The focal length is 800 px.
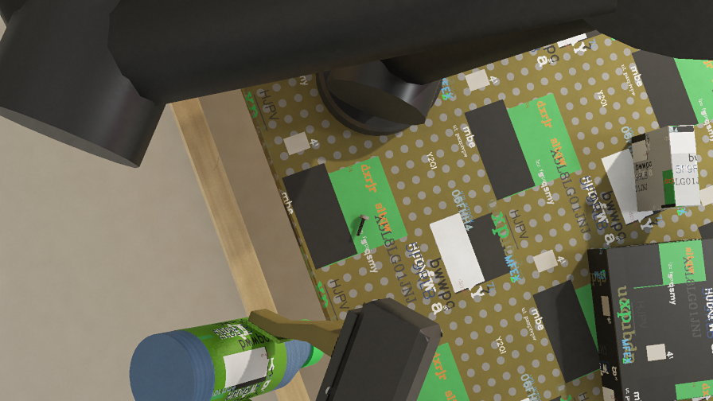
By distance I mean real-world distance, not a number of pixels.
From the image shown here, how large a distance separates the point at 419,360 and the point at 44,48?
26.3 cm

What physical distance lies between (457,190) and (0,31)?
1.000m

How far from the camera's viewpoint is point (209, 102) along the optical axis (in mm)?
1506

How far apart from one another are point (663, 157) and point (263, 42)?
55.9cm

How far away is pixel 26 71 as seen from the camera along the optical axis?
439 millimetres

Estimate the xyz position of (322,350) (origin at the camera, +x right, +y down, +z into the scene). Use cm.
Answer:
(-1.8, 8.0, 42.8)

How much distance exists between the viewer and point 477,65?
62.1 cm

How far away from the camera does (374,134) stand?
2.794ft

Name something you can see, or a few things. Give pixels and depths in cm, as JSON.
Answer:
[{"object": "bottle", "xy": [215, 364], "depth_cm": 41.5}, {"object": "box", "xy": [666, 169], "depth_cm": 84.0}]

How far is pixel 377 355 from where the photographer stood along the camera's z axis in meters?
0.407

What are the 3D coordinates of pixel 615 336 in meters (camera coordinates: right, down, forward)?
(0.271, 0.142, 0.840)

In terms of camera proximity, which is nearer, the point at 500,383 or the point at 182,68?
the point at 182,68

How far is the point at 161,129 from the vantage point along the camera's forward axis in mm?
1488

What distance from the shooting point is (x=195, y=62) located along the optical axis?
442 millimetres

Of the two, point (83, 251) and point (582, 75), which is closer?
point (582, 75)

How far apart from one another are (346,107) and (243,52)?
0.392 meters

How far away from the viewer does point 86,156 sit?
146.3 centimetres

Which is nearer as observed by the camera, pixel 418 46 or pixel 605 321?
pixel 418 46
